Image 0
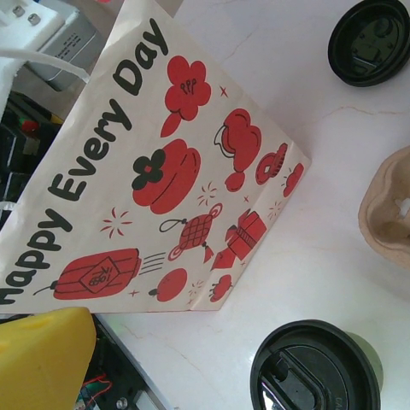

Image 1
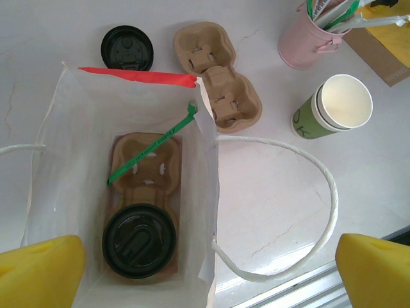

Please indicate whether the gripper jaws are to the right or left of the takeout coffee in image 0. left
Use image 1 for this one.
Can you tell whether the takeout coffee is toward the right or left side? left
